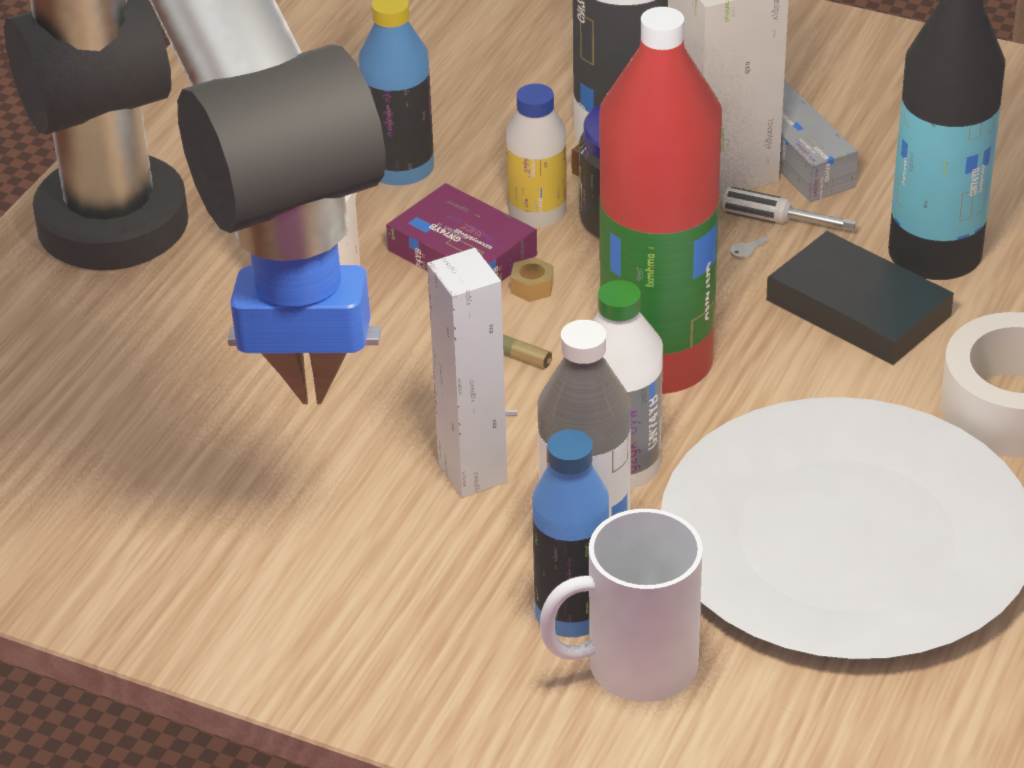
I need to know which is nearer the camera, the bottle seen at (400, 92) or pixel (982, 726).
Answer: pixel (982, 726)
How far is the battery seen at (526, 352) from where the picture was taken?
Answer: 2.03 m
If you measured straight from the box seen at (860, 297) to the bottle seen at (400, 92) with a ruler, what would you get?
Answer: 0.42 m
